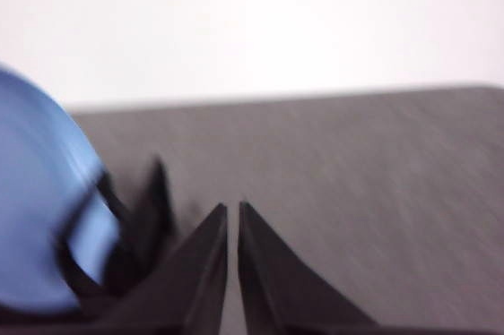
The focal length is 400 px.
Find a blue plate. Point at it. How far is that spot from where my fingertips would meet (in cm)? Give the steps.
Where the fingertips would meet: pixel (234, 216), depth ≈ 12.3 cm
Blue plate: pixel (18, 161), depth ≈ 35.4 cm
Ahead = object depth − fingertip depth = 35.4 − 12.3 = 23.1 cm
Right of the fingertips ≈ -18.7 cm
Down from the fingertips ≈ 0.7 cm
Distance = √(ahead² + right² + down²) = √(23.1² + (-18.7)² + 0.7²) = 29.7 cm
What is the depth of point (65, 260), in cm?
28.9
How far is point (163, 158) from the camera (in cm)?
52.7
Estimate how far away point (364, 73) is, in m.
0.724
